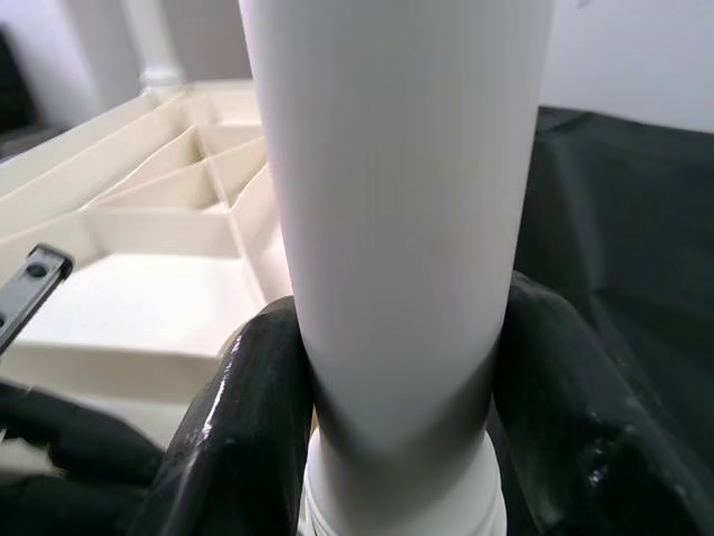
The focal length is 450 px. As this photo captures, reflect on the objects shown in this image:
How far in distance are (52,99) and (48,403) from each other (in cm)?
90.1

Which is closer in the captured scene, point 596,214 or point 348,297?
point 348,297

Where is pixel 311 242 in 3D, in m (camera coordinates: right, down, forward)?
(-0.006, -0.003, 0.060)

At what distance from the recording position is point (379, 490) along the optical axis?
0.079 m

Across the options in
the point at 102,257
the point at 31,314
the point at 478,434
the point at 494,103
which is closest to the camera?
the point at 494,103

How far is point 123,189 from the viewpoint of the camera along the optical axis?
31.8 cm

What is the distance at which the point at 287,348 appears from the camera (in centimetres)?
7.1

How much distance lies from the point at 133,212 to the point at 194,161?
97mm

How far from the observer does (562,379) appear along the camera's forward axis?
6.2 centimetres

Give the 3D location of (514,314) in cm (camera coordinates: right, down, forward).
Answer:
(2.6, 0.8, 7.3)

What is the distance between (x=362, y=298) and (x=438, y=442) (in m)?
0.030

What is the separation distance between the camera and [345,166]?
0.053 m

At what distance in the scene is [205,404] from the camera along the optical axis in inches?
2.41

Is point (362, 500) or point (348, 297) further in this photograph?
point (362, 500)

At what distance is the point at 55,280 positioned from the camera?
5.89 inches

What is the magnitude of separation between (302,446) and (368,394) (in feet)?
0.051

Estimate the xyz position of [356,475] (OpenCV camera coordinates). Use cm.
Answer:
(0.0, 3.7, 8.0)

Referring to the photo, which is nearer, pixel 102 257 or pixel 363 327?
pixel 363 327

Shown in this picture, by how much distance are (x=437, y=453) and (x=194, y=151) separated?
376mm

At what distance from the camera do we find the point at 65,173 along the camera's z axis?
1.091 ft

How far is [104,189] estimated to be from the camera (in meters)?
0.317

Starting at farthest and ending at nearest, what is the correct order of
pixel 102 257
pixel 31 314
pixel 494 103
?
pixel 102 257
pixel 31 314
pixel 494 103
